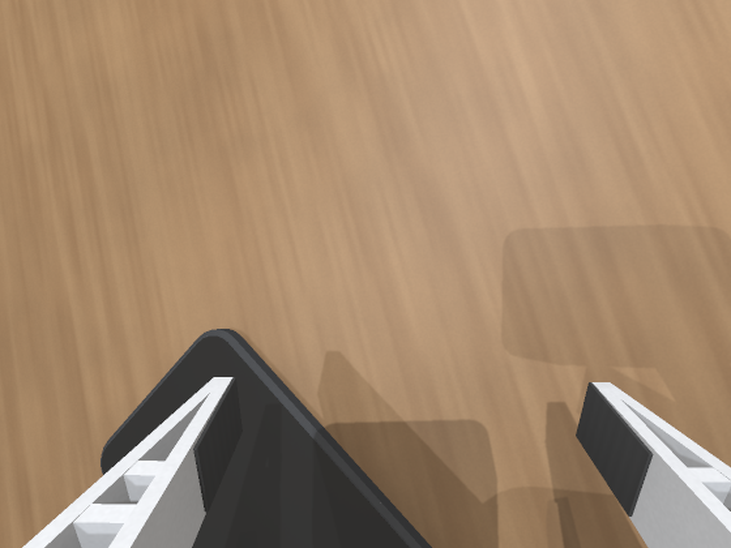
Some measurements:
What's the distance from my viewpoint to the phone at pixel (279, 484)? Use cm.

12.4 cm.

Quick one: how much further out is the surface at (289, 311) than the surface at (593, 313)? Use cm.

I'd say 2.2 cm.

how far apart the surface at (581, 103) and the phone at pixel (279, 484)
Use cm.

Roughly 15.3 cm in a straight line.

